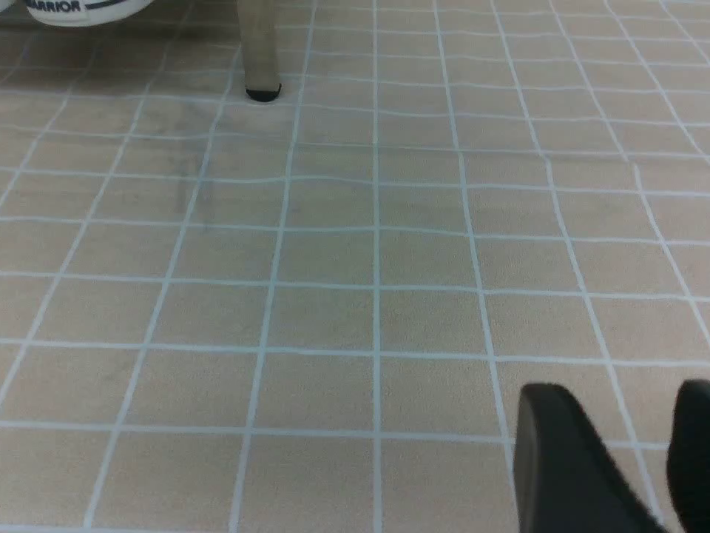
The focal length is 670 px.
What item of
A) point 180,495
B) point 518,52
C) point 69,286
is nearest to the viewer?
point 180,495

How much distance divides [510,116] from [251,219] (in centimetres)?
19.2

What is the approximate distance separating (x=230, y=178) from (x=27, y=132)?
0.444ft

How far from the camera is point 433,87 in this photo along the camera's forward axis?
0.462 m

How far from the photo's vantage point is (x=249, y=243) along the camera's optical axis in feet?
1.098

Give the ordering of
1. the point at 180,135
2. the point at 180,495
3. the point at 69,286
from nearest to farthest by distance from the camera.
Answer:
the point at 180,495
the point at 69,286
the point at 180,135

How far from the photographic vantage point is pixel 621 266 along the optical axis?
33.2 cm

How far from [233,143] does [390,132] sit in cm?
9.7

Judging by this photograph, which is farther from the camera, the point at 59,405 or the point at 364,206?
the point at 364,206

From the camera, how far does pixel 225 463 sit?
0.801 feet

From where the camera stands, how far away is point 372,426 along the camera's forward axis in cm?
25.9

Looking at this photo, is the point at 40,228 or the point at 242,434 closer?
the point at 242,434

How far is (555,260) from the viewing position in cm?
33.3

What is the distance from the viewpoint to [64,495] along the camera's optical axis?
0.762 ft

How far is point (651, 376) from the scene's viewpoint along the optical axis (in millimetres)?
283

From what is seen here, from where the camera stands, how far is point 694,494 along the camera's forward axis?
113mm

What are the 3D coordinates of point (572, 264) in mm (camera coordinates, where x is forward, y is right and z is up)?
(332, 106, 1)

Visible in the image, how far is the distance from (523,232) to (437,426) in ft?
0.432

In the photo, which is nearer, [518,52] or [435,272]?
[435,272]

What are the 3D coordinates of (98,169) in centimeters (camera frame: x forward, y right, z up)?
(37.8, -14.5, 5.5)

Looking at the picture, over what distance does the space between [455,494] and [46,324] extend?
0.186 m

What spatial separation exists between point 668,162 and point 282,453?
0.292 metres

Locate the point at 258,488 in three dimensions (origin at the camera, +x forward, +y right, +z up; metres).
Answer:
(0.238, -0.034, -0.079)
